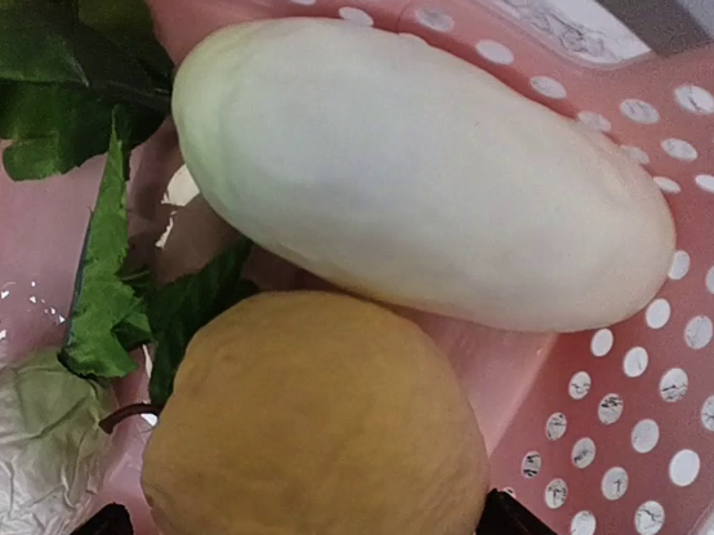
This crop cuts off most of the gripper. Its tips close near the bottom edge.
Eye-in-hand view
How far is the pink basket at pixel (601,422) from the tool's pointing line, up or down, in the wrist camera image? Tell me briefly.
1.3 centimetres up relative to the gripper axis.

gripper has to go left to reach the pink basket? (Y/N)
N.

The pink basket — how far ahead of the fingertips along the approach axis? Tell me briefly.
1.6 centimetres forward.

